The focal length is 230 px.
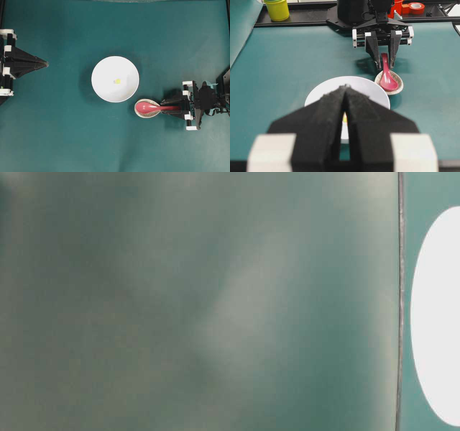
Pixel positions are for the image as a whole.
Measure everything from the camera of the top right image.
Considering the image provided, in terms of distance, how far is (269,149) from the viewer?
0.059 m

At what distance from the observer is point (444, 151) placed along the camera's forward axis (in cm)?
38.4

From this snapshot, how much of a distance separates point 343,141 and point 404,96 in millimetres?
183

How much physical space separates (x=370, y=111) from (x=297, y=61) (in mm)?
556

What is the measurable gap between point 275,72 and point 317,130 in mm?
542

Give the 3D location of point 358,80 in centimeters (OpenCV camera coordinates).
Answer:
(3.8, -0.9, 48.7)

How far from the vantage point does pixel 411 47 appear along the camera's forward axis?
2.101 ft

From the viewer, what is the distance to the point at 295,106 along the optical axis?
487 millimetres

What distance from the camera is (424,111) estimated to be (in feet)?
1.498

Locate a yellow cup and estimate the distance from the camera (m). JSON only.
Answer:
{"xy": [277, 9], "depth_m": 0.777}

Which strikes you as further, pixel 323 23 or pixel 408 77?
pixel 323 23

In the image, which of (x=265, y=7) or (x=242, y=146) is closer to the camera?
(x=242, y=146)

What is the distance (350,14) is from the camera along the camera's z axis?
717 mm

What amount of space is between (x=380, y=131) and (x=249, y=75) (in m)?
0.568

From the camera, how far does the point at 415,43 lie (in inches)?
25.87

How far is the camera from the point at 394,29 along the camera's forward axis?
0.540 metres

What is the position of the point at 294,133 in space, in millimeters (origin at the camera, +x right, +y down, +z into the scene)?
(-13, 14, 64)

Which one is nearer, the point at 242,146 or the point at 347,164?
the point at 347,164
